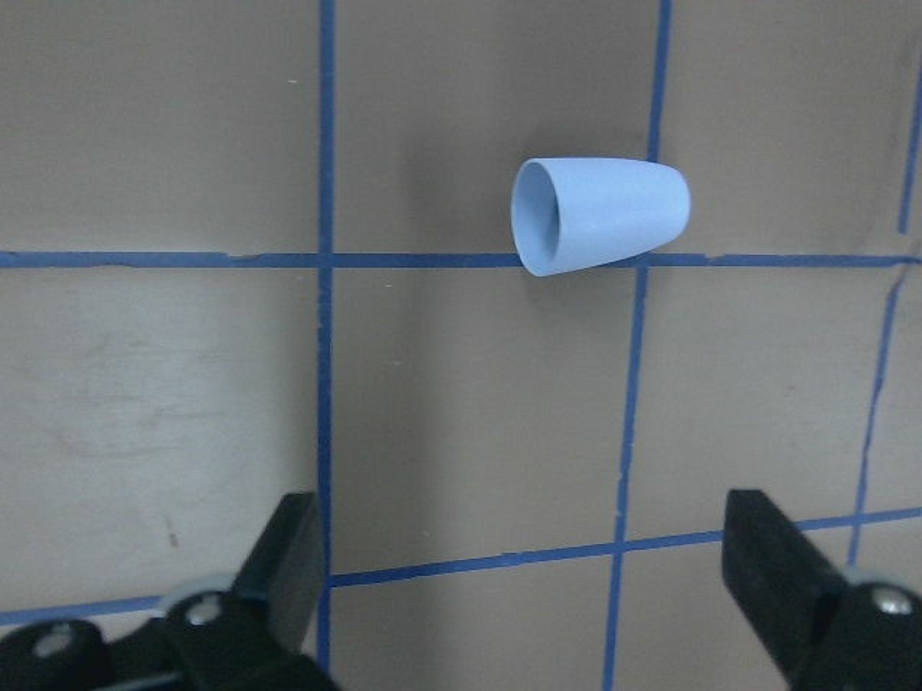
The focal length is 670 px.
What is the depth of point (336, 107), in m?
0.446
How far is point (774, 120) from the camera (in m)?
0.536
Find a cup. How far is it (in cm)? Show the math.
Pixel: (584, 212)
Edge pixels: (511, 218), (688, 210)
Span in the image = sqrt((688 - 511)^2 + (218 - 210)^2) = 177 px
Real span: about 11.9 cm
Depth = focal length * real span / span in the image = 670 * 11.9 / 177 = 45.0 cm
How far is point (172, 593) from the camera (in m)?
0.454
